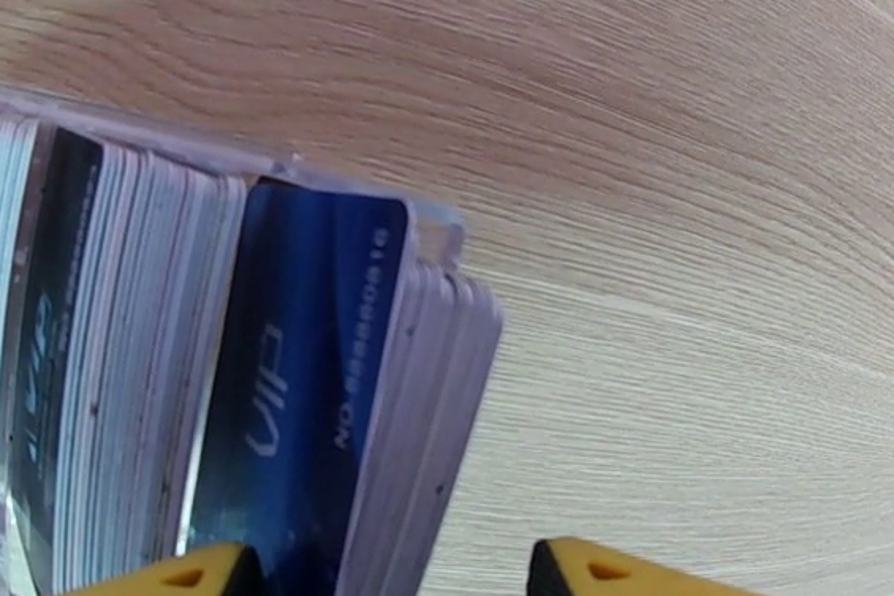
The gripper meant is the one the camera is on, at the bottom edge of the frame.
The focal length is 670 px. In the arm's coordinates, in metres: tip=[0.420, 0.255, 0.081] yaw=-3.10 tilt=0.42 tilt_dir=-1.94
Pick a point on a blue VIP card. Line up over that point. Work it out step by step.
Blue VIP card: at (304, 408)
Where the gripper would land: (403, 571)
Offset right in the image ≈ -0.014 m
Offset up in the image ≈ 0.029 m
Image right, in the arm's axes = (cos(yaw), sin(yaw)) = (cos(-3.10), sin(-3.10)) = (-0.999, -0.042)
Image up, in the arm's axes = (-sin(yaw), cos(yaw)) = (0.042, -0.999)
Move = offset right · image right + offset up · image up = -0.014 · (-0.999, -0.042) + 0.029 · (0.042, -0.999) = (0.015, -0.028) m
New position = tip + move = (0.420, 0.255) + (0.015, -0.028) = (0.435, 0.227) m
Length of the move = √(0.015² + (-0.028)²) = 0.032 m
Lined up before moving (within 0.02 m)? 0.032 ≥ 0.02, so no
